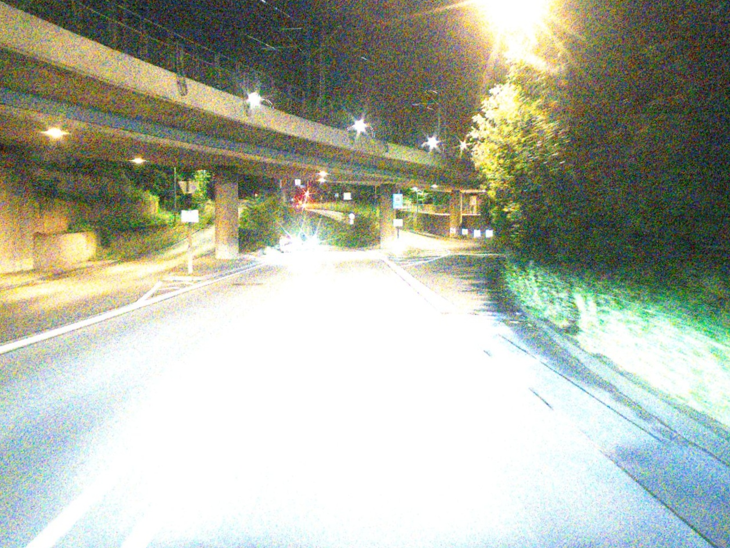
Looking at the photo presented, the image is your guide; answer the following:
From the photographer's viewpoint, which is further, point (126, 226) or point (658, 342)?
point (126, 226)

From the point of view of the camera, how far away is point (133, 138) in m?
34.2

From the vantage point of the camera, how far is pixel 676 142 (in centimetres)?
1039

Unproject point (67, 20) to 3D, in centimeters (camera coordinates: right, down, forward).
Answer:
(-820, -665, 2586)

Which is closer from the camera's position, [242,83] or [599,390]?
[599,390]

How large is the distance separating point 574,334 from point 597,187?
6.77ft

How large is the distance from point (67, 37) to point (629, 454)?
22.0 m

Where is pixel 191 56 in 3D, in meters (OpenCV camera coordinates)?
(-6.46, -7.73, 34.91)

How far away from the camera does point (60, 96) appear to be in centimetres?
2829

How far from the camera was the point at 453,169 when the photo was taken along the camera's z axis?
255ft

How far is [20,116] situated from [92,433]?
21.4 metres

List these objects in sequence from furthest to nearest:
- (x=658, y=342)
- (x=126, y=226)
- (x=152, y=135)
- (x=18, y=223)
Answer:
(x=126, y=226) > (x=18, y=223) > (x=152, y=135) > (x=658, y=342)

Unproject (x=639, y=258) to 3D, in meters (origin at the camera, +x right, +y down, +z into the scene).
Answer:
(3.79, -0.20, 12.90)

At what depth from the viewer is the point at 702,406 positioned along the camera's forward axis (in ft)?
25.1

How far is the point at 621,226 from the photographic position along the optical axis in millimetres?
14093

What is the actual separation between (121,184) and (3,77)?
165 ft

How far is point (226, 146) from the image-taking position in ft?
142

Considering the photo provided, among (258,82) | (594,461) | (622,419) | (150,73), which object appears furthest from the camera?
(258,82)

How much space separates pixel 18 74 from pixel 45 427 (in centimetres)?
1940

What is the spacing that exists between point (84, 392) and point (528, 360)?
5.57 m

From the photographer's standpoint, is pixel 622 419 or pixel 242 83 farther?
pixel 242 83

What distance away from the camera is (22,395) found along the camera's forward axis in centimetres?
932

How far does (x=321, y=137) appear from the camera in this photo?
50.2 meters
